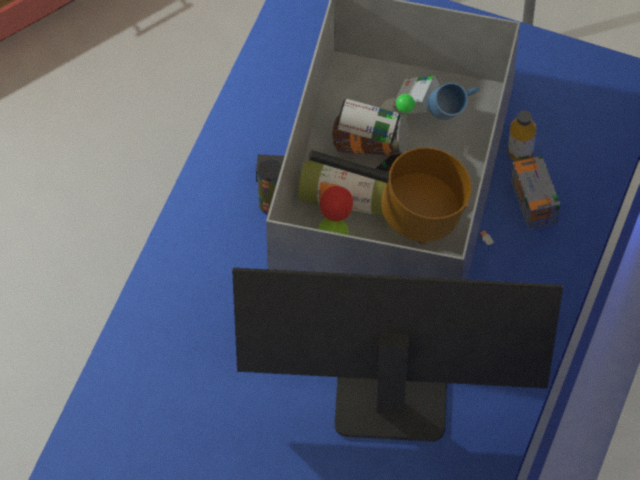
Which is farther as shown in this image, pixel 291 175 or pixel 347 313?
pixel 291 175

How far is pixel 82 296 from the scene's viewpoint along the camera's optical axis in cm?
639.4

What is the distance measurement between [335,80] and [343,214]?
42.7 cm

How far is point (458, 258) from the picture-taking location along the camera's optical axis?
517.9 centimetres

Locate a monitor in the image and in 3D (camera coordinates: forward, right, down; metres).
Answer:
[394, 340], at (5.010, 0.142, 0.191)

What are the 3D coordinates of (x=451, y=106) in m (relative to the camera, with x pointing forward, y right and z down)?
(5.529, 0.276, -0.280)

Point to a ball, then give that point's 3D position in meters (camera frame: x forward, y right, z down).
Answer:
[405, 103], at (5.485, 0.178, -0.284)

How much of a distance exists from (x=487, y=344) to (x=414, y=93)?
28.65 inches

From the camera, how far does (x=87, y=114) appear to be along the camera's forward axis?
6684 mm

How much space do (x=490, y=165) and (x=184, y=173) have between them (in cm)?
64.8

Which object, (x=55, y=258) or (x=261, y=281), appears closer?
(x=261, y=281)

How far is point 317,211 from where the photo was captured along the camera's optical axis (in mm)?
5497

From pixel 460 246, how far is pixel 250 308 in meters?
0.647

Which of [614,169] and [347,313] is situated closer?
[347,313]

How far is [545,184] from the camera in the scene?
544.8 cm

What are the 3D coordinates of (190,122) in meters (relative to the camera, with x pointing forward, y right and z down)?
(6.672, -0.328, -0.298)

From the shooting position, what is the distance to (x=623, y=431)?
20.336 feet

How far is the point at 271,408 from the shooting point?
524.9cm

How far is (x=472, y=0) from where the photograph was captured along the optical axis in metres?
6.882
